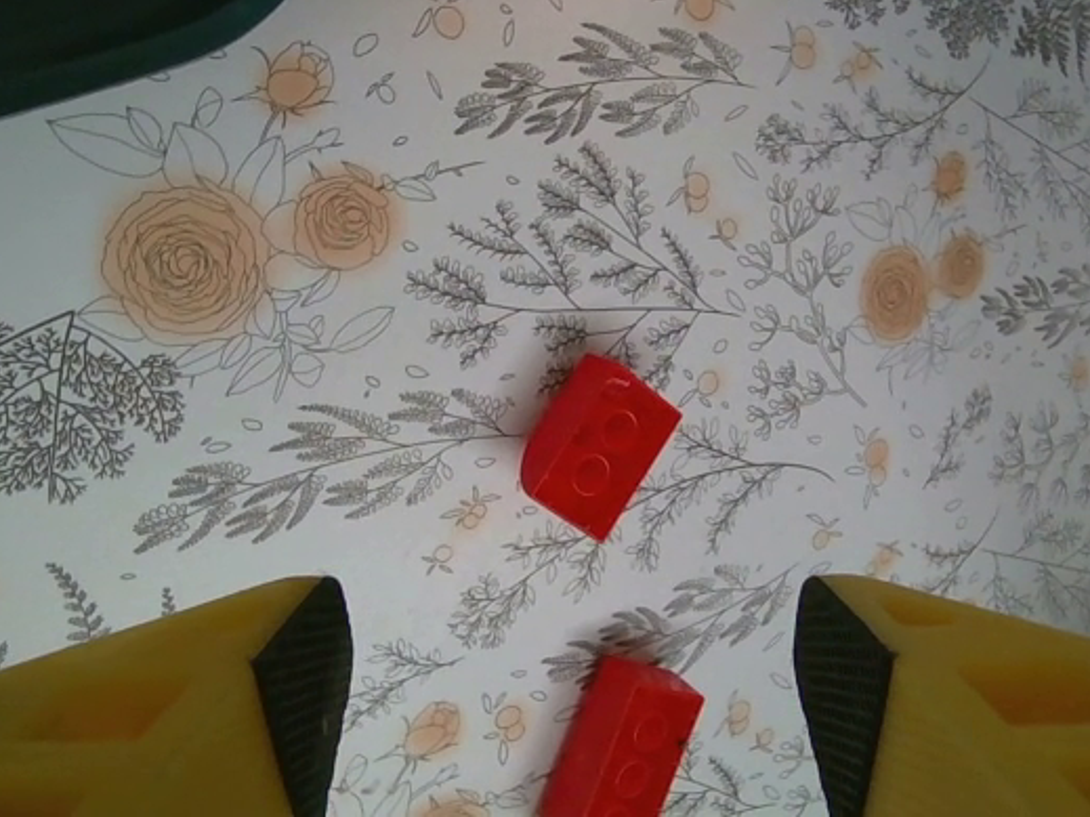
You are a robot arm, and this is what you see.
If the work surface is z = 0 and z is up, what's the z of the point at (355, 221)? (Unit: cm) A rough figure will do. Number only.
0
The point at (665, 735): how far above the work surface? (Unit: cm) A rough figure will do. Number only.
2
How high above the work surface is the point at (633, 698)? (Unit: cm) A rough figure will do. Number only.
2
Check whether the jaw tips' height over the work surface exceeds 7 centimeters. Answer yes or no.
Yes
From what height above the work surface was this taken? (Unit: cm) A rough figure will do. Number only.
23
